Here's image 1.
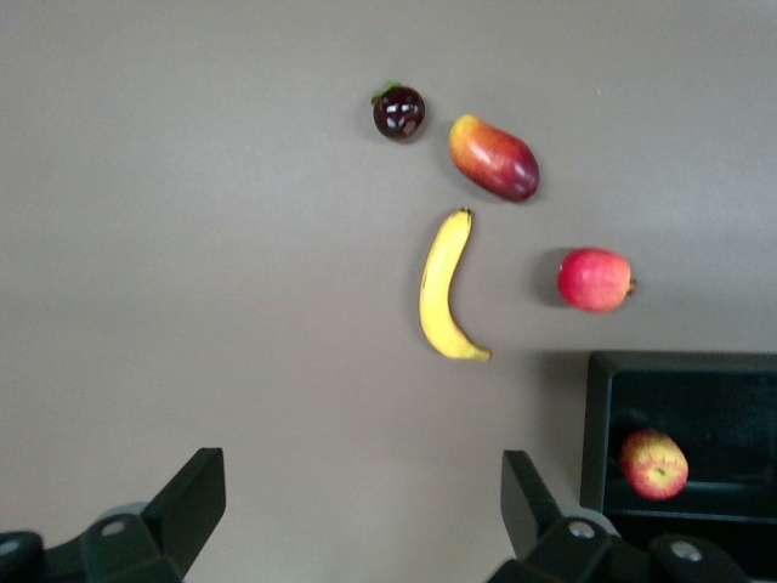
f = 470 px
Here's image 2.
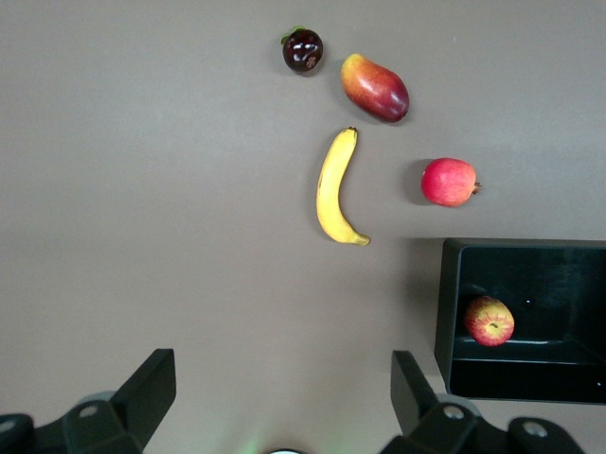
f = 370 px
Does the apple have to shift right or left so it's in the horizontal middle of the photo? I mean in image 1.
left
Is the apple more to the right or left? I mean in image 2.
right
